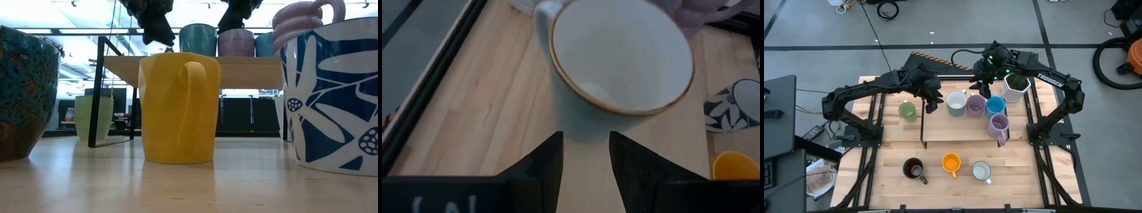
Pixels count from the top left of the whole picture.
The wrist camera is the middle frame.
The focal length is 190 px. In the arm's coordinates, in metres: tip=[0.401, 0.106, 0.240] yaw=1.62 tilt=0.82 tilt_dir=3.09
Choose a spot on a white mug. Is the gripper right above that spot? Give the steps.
White mug: at (619, 65)
Spot straight below the gripper: (572, 169)
Gap right in the picture ≈ 0.016 m
Gap up in the picture ≈ 0.041 m
Picture right, in the arm's axes = (cos(yaw), sin(yaw)) = (cos(1.62), sin(1.62)) = (-0.049, 0.999)
Picture up, in the arm's axes = (-sin(yaw), cos(yaw)) = (-0.999, -0.049)
Move = gap right × picture right + gap up × picture up = 0.016 × (-0.049, 0.999) + 0.041 × (-0.999, -0.049) = (-0.042, 0.014) m
Goal = tip + move = (0.401, 0.106) + (-0.042, 0.014) = (0.359, 0.120) m
Length of the move = √((-0.042)² + 0.014²) = 0.044 m
Lined up (within 0.02 m)? 0.044 ≥ 0.02, so no
